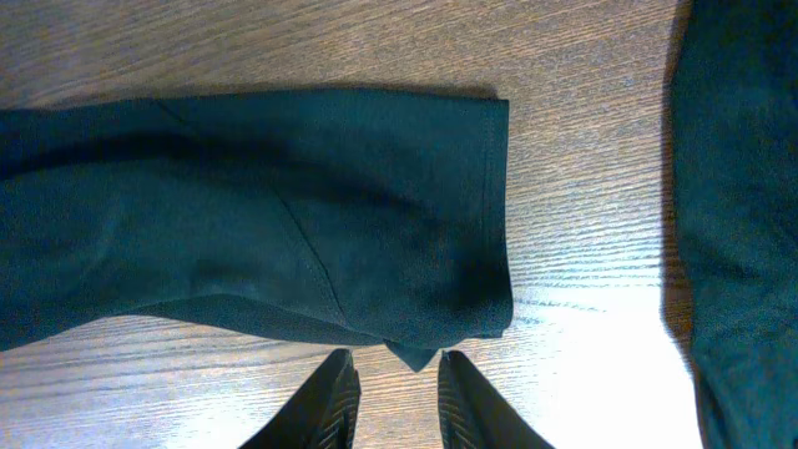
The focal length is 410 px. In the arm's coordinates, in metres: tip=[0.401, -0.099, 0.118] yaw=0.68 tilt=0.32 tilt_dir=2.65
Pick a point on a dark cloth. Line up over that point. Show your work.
Dark cloth: pixel (283, 216)
Where the gripper would land: (424, 261)
Gap right in the image ≈ -0.073 m
Gap up in the image ≈ 0.022 m
Image right, in the arm's axes = (cos(yaw), sin(yaw)) = (cos(0.68), sin(0.68)) = (0.778, 0.629)
Image up, in the arm's axes = (-sin(yaw), cos(yaw)) = (-0.629, 0.778)
Move = gap right · image right + gap up · image up = -0.073 · (0.778, 0.629) + 0.022 · (-0.629, 0.778) = (-0.071, -0.029) m
New position = tip + move = (0.401, -0.099) + (-0.071, -0.029) = (0.330, -0.128) m
Distance to move = √((-0.071)² + (-0.029)²) = 0.077 m
Lined up before the move (within 0.02 m)? 0.077 ≥ 0.02, so no
